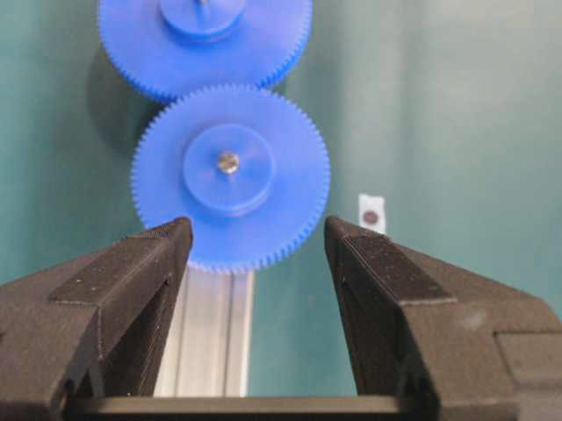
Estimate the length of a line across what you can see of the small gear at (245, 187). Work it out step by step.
Real size ~ 12.0 cm
Endpoints: (160, 115), (305, 238)
Size in the image = sqrt((305 - 160)**2 + (238 - 115)**2) = 190 px
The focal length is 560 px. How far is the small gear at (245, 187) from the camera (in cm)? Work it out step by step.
Distance = focal length * real size / size in the image = 560 * 12.0 / 190 = 35.4 cm
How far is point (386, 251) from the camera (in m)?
0.125
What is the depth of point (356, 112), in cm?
42.2
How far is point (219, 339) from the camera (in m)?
0.355
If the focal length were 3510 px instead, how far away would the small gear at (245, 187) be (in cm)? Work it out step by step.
Distance = focal length * real size / size in the image = 3510 * 12.0 / 190 = 221.7 cm
